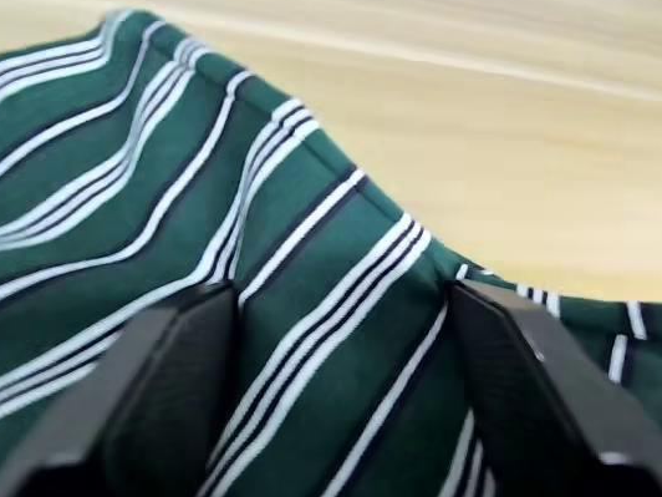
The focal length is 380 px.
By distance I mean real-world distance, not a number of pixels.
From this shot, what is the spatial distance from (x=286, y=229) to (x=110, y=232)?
48 millimetres

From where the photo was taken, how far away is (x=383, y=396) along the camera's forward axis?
0.281 ft

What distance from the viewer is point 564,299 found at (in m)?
0.104

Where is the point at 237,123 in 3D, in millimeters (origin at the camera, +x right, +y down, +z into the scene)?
(-29, -38, 115)

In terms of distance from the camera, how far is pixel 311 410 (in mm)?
82

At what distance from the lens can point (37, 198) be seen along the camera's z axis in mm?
102

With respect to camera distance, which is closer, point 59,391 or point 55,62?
point 59,391

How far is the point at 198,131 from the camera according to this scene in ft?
0.377

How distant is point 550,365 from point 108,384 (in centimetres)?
6.9

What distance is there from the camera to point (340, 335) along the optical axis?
90 millimetres

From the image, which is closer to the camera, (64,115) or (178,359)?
(178,359)

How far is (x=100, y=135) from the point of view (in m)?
0.113

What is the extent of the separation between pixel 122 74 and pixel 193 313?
101 mm

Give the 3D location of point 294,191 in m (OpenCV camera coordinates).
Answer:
(-0.010, -0.016, 0.103)

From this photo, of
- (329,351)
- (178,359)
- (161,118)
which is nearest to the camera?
(178,359)

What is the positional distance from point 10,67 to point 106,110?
0.124 feet

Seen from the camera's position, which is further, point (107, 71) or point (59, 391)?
point (107, 71)

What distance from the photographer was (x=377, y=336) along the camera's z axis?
0.091 metres

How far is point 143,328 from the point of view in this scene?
6.6 centimetres

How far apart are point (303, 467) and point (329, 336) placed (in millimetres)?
28

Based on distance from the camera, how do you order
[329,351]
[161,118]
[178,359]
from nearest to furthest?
1. [178,359]
2. [329,351]
3. [161,118]

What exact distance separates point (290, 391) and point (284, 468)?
0.015m

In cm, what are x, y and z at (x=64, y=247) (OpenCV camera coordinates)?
(-7.0, 0.0, 9.5)
